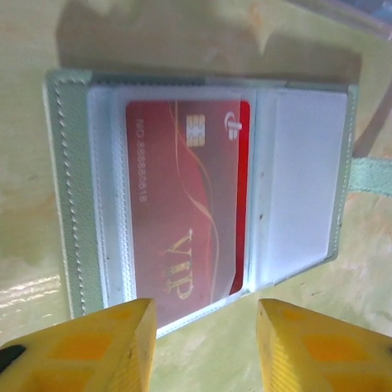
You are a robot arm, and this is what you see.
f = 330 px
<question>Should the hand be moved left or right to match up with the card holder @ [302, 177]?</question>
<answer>Right.</answer>
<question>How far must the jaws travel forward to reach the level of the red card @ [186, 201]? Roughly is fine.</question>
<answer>4 centimetres.</answer>
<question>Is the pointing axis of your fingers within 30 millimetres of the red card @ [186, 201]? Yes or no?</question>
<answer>Yes.</answer>
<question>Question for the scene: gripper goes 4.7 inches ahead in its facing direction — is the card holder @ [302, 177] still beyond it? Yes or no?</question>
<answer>No.</answer>
